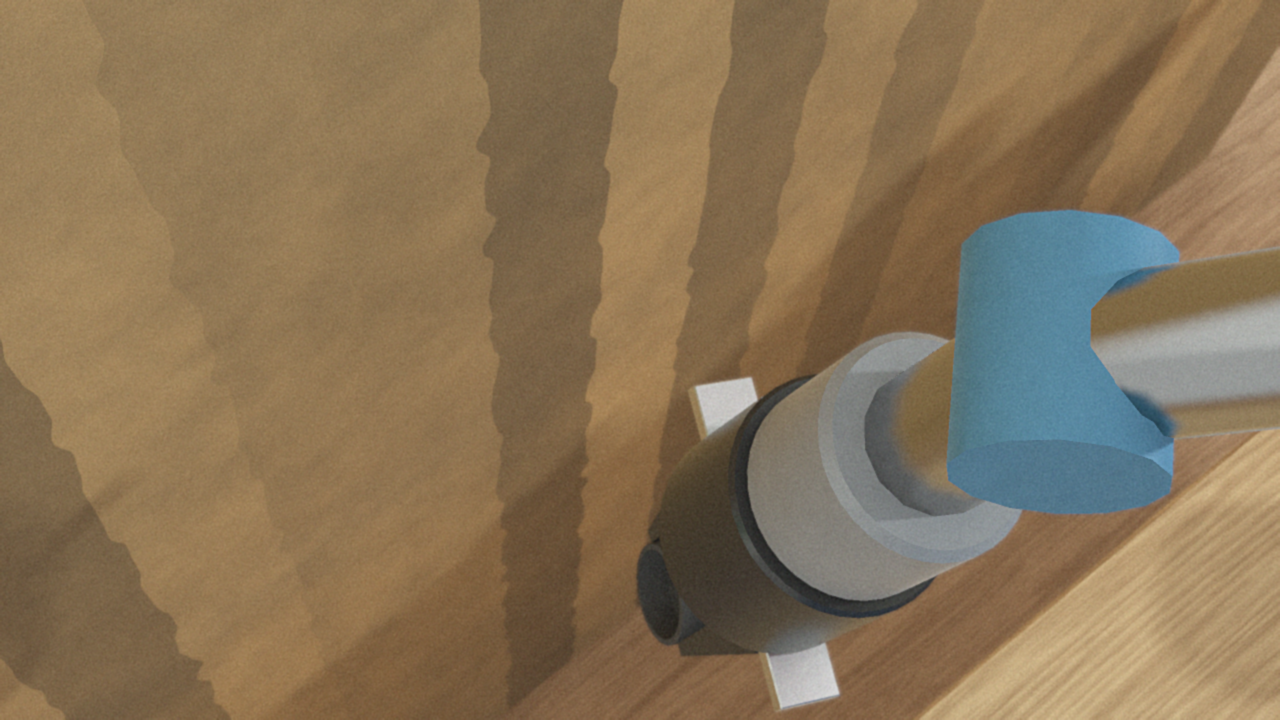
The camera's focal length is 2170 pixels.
(1) 110 cm — is pixel x=677, y=619 closer than that to the camera?
Solution: yes
(2) Depth estimate for pixel x=843, y=645, please. No need to be exact.
Solution: It's about 163 cm away.
(3) Which is more close to camera, pixel x=1108, y=282 or pixel x=833, y=177?
Solution: Pixel x=1108, y=282.
(4) Camera distance of pixel x=949, y=324? No need to be exact.
Solution: It's about 160 cm away.
(5) I want to know how far pixel x=677, y=619 is from pixel x=831, y=355. No need to be exact.
Solution: 62 cm
(6) Tell me if pixel x=847, y=396 is beyond 39 cm from the camera.
Solution: yes
